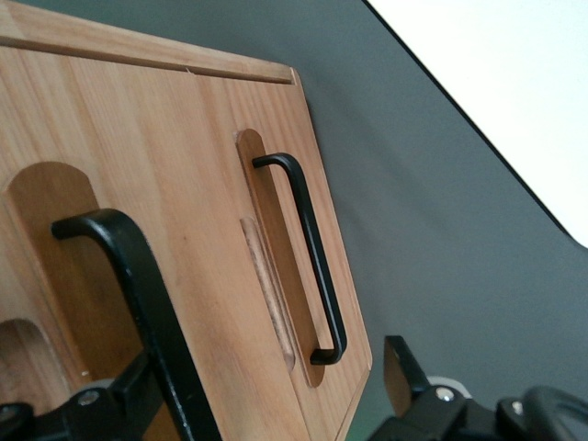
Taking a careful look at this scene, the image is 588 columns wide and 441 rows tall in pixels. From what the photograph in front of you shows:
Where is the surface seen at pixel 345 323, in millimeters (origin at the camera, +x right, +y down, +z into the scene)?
(48, 106, 362)

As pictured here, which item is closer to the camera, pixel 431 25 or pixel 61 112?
pixel 61 112

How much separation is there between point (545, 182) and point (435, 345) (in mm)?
196

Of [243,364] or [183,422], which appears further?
[243,364]

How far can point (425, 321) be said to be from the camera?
37.3 cm

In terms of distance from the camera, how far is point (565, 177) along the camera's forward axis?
282 mm

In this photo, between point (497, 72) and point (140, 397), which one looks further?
point (497, 72)

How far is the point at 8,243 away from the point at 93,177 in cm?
4.0

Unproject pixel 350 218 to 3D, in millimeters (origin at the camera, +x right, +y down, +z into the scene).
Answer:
(55, -3, 377)

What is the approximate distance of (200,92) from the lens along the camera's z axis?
0.709 feet

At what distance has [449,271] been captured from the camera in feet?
1.138

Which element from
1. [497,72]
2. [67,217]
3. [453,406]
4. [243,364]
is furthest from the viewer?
[497,72]

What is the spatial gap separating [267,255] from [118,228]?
0.452 feet

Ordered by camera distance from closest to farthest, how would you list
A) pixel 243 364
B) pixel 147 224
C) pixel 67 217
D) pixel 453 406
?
pixel 453 406
pixel 67 217
pixel 147 224
pixel 243 364

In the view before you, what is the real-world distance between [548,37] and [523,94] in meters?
0.041

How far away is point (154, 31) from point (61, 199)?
36.6cm

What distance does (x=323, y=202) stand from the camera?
1.177 ft

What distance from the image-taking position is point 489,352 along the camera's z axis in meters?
0.353

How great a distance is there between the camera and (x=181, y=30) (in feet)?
1.306

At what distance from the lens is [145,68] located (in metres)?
0.182

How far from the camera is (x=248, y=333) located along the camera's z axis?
0.217 metres

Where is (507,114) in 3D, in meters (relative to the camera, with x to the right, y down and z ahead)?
(0.171, -0.087, 0.287)

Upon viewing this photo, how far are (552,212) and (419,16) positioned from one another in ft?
0.650
